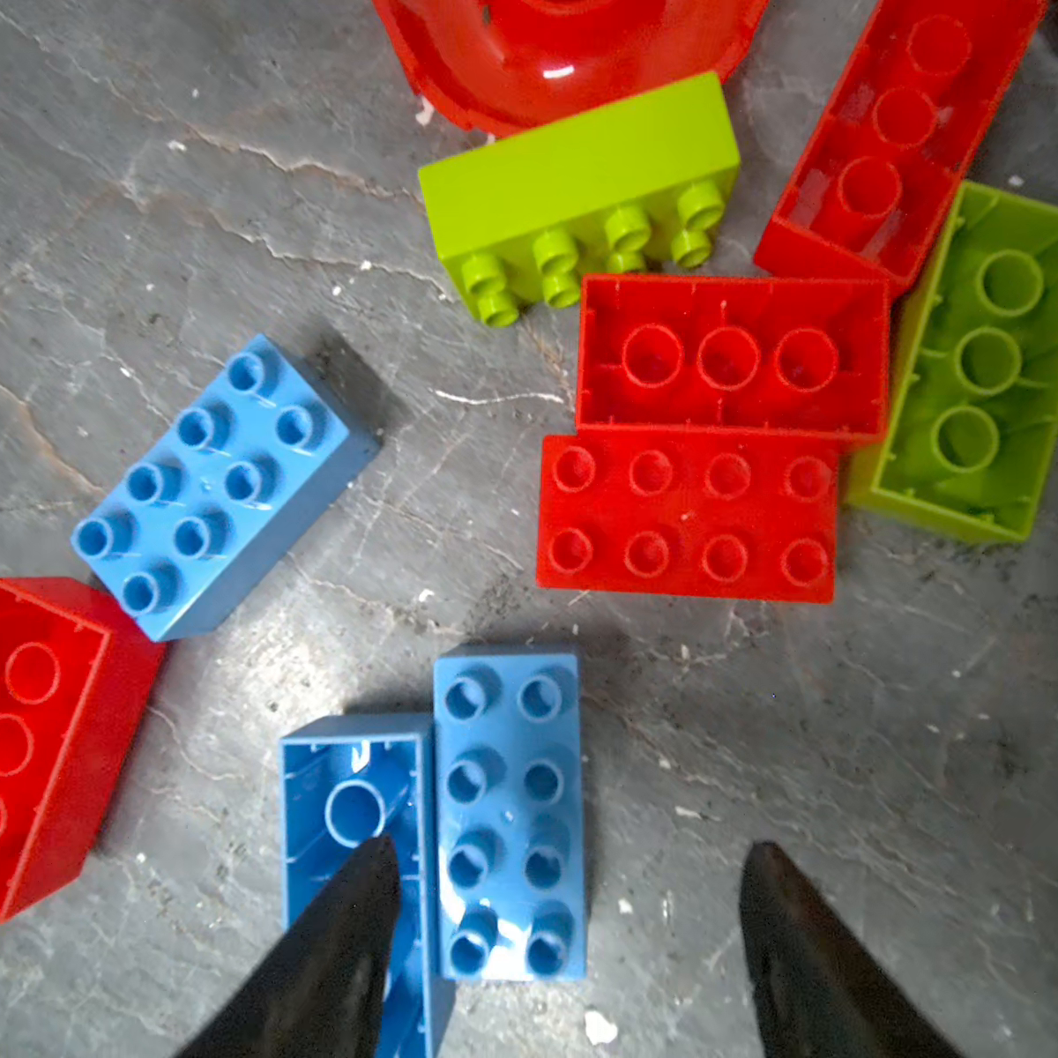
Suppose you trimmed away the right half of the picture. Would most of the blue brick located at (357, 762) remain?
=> yes
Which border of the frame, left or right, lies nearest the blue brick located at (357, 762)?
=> left
